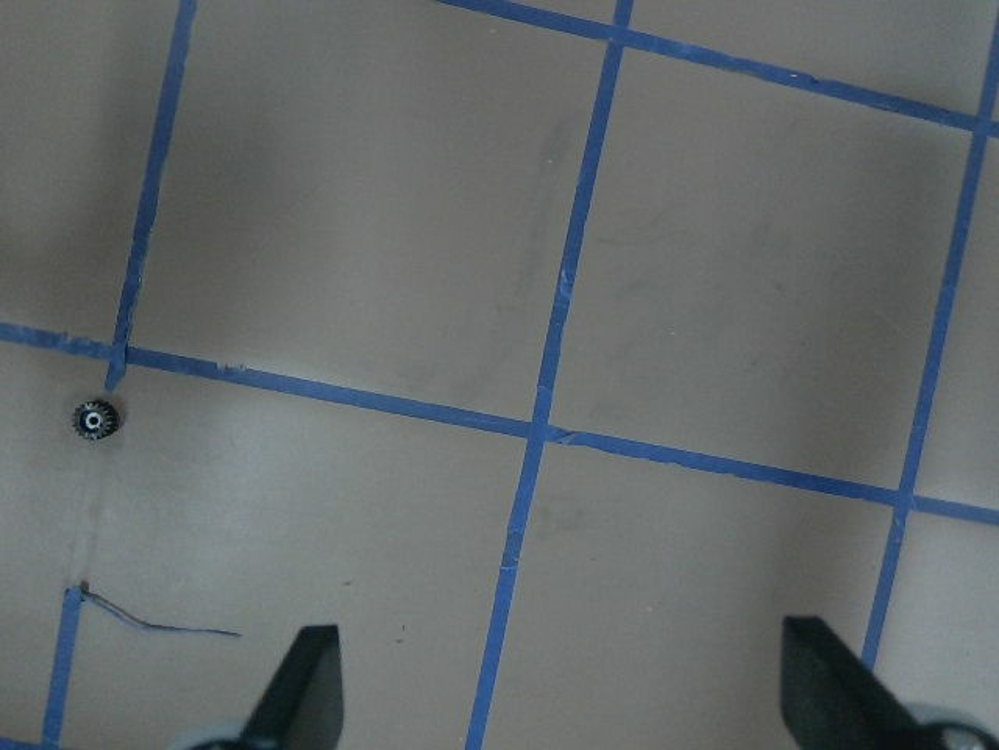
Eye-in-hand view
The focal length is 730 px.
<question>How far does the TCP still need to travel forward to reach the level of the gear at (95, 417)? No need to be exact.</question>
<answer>approx. 0.26 metres</answer>
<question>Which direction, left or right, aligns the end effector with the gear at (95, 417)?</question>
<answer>left</answer>
